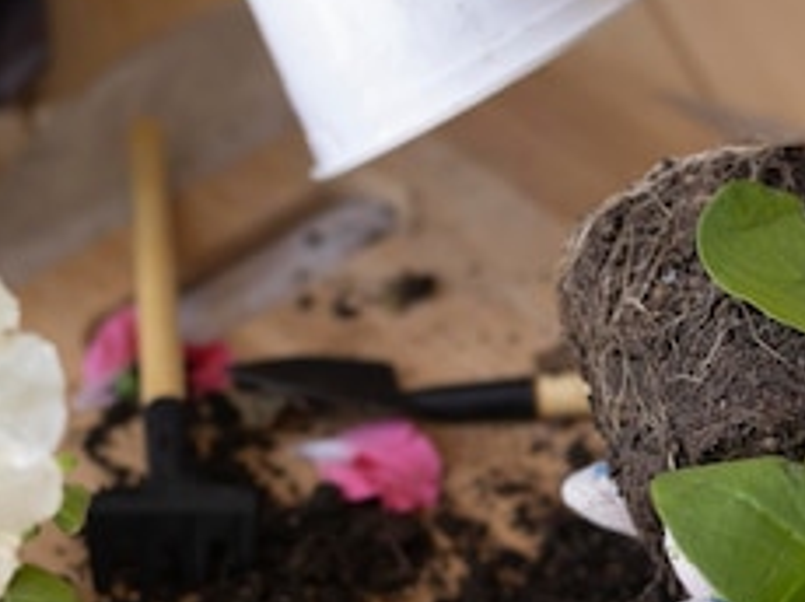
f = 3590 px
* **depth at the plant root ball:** 82.4 centimetres
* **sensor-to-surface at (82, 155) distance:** 106.9 centimetres
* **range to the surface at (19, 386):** 71.5 centimetres
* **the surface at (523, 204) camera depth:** 106.3 centimetres
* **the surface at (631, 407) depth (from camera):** 84.0 centimetres
